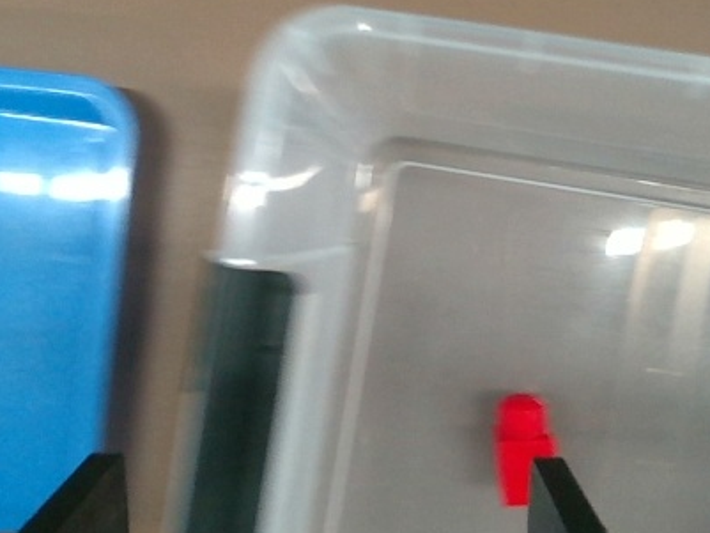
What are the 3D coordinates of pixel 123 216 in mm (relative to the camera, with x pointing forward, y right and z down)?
(415, -139, -30)

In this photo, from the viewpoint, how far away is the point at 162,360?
0.441 meters

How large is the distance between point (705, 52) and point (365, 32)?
0.255m

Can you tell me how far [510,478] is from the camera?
37.6cm

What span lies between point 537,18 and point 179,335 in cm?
29.5

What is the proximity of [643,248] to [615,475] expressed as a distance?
136 mm

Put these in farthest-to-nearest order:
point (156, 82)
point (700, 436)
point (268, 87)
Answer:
1. point (156, 82)
2. point (700, 436)
3. point (268, 87)

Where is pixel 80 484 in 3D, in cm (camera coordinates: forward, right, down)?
(13.7, -5.4, 4.3)

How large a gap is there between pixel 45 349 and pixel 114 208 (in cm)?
11.1

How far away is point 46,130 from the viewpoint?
0.441m

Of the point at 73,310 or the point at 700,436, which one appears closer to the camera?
the point at 700,436

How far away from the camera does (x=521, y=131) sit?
35.2cm

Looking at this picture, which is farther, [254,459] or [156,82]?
[156,82]

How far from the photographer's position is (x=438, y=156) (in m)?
0.411

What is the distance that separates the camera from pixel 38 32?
0.439m

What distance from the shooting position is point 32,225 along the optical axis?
0.446 m

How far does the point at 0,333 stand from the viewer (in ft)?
1.484

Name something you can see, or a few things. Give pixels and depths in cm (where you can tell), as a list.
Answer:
- red block (523, 445)
- black handle (232, 463): 26.1 cm
